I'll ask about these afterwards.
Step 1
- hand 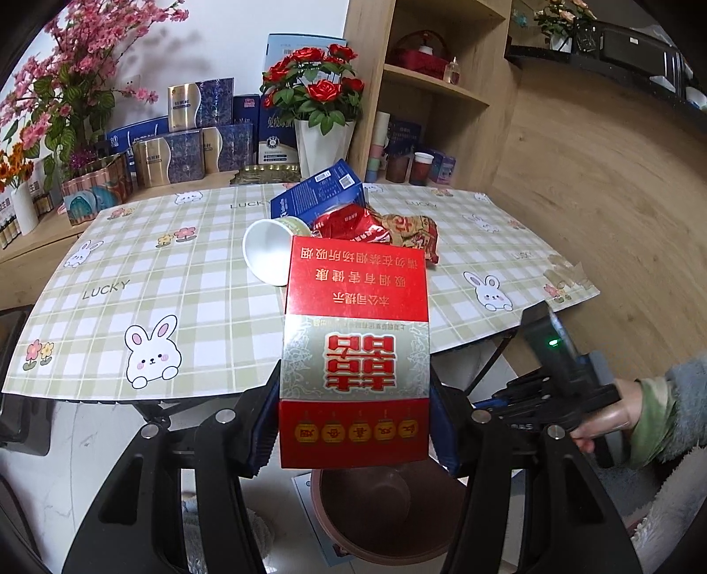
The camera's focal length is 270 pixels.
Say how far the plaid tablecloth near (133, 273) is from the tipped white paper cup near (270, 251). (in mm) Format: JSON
{"estimate_mm": 232}
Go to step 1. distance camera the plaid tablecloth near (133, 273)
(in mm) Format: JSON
{"estimate_mm": 319}
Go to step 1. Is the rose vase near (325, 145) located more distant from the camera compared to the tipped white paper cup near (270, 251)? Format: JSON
{"estimate": true}
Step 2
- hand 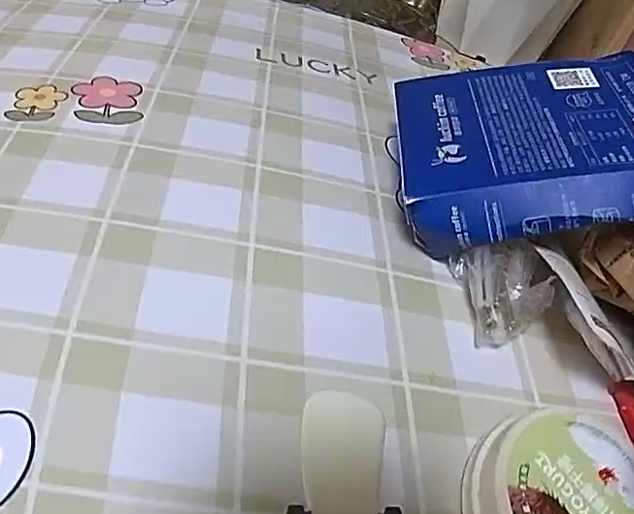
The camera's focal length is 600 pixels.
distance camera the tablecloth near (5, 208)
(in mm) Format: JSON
{"estimate_mm": 243}
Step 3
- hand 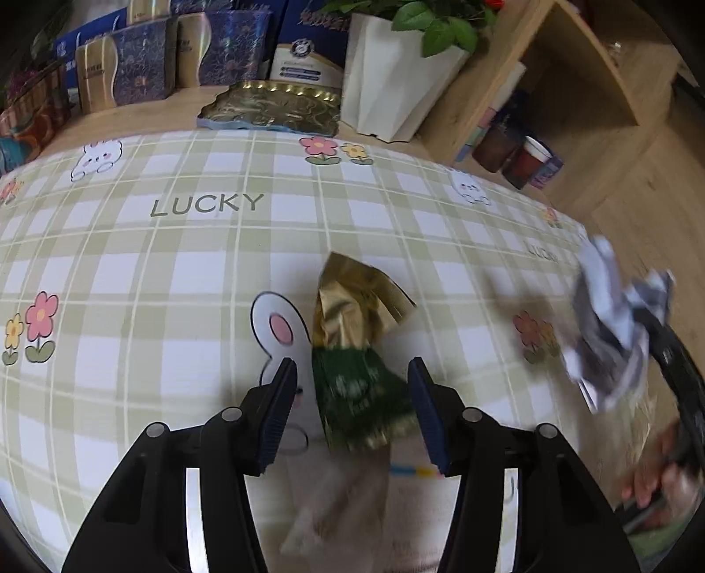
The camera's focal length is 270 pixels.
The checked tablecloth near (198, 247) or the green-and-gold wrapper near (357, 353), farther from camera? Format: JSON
{"estimate": "checked tablecloth"}
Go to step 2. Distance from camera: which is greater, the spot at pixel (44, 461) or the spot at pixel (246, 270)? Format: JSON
{"estimate": "spot at pixel (246, 270)"}
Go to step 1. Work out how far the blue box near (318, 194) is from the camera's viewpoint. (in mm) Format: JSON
{"estimate_mm": 403}
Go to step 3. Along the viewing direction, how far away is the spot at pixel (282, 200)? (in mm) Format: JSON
{"estimate_mm": 205}
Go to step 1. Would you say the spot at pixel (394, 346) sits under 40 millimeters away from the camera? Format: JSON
{"estimate": false}
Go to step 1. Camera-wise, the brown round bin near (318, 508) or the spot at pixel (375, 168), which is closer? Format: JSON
{"estimate": "brown round bin near (318, 508)"}
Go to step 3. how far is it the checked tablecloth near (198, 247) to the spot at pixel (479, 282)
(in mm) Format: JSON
{"estimate_mm": 233}
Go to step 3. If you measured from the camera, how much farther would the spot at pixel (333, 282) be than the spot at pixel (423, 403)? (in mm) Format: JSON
{"estimate_mm": 48}
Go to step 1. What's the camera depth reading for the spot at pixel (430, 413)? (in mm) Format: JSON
{"estimate_mm": 94}
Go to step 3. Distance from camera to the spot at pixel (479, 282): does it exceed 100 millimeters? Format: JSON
{"estimate": true}
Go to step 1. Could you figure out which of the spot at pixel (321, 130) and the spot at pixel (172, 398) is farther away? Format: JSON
{"estimate": "spot at pixel (321, 130)"}
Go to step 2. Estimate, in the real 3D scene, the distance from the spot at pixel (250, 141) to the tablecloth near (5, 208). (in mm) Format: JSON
{"estimate_mm": 140}
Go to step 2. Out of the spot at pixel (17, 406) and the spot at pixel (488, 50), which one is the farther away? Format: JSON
{"estimate": "spot at pixel (488, 50)"}
